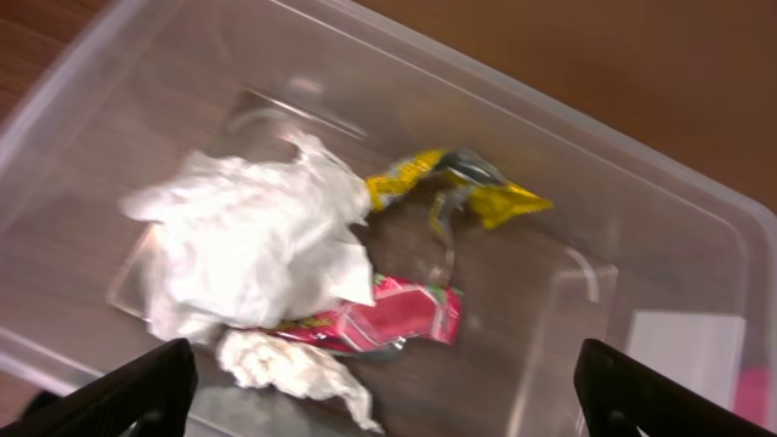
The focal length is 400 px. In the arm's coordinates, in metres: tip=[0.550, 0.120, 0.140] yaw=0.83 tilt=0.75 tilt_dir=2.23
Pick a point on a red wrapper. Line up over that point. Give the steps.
Red wrapper: pixel (417, 310)
Going straight down, the gripper lands at: (348, 345)
Offset right in the image ≈ 0.039 m
Offset up in the image ≈ 0.019 m
Image right, in the arm's axes = (cos(yaw), sin(yaw)) = (cos(0.83), sin(0.83)) = (0.675, 0.738)
Image up, in the arm's axes = (-sin(yaw), cos(yaw)) = (-0.738, 0.675)
Move = offset right * image right + offset up * image up = 0.039 * (0.675, 0.738) + 0.019 * (-0.738, 0.675) = (0.012, 0.042) m
New position = tip + move = (0.550, 0.120) + (0.012, 0.042) = (0.562, 0.162) m
Distance to move = sqrt(0.012^2 + 0.042^2) = 0.044 m
Lined up before moving (within 0.02 m)? 0.044 >= 0.02, so no
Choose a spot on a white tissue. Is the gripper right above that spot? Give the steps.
White tissue: pixel (265, 359)
Going straight down, the gripper lands at: (348, 345)
Offset right in the image ≈ -0.042 m
Offset up in the image ≈ -0.007 m
Image right, in the arm's axes = (cos(yaw), sin(yaw)) = (cos(0.83), sin(0.83)) = (0.675, 0.738)
Image up, in the arm's axes = (-sin(yaw), cos(yaw)) = (-0.738, 0.675)
Move = offset right * image right + offset up * image up = -0.042 * (0.675, 0.738) + (-0.007) * (-0.738, 0.675) = (-0.023, -0.036) m
New position = tip + move = (0.550, 0.120) + (-0.023, -0.036) = (0.527, 0.084) m
Distance to move = sqrt((-0.023)^2 + (-0.036)^2) = 0.043 m
Lined up (within 0.02 m)? 0.043 >= 0.02, so no
